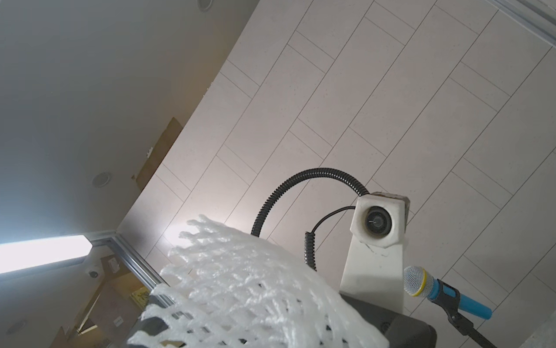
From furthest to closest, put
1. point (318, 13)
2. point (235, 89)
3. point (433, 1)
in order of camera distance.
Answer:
point (235, 89), point (318, 13), point (433, 1)

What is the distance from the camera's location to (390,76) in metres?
0.69

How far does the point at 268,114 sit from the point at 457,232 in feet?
1.78

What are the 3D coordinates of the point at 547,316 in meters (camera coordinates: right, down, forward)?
(0.573, 0.281, 0.535)

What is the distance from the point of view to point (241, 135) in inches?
32.75

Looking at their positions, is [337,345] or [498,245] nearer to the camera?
[337,345]

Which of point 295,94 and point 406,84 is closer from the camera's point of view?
point 406,84

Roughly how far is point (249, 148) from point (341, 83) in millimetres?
289

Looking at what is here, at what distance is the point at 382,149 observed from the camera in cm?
68.6

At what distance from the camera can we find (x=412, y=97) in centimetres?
66.4

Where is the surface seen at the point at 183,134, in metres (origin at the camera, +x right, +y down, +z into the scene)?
(-0.268, -0.101, 0.903)

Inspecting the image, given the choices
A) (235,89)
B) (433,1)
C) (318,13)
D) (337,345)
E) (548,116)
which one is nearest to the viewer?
(337,345)

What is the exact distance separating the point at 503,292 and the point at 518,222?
0.15 metres

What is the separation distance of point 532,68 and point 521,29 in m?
0.08

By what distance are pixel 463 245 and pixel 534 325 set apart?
0.21 metres

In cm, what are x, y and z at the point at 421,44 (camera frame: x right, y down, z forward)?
(33.1, -27.4, 66.0)

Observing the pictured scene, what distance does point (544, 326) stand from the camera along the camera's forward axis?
482 millimetres

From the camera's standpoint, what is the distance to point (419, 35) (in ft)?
2.17

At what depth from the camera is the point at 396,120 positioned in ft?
2.22

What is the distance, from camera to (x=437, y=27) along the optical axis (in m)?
0.65

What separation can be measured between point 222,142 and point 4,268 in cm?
51.4

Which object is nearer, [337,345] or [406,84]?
[337,345]

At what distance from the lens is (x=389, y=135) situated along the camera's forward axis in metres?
0.68
